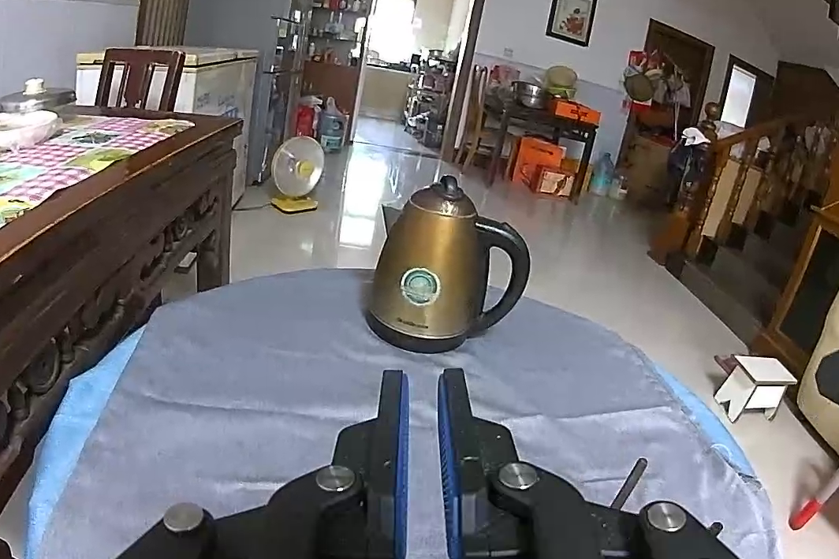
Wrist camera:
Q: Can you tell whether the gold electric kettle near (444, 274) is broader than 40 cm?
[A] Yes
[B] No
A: B
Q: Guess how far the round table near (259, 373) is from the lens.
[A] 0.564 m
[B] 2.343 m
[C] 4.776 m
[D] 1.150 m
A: A
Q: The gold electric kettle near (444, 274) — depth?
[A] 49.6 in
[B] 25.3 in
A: B
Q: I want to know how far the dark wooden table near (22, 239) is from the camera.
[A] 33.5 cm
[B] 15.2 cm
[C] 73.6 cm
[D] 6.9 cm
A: A
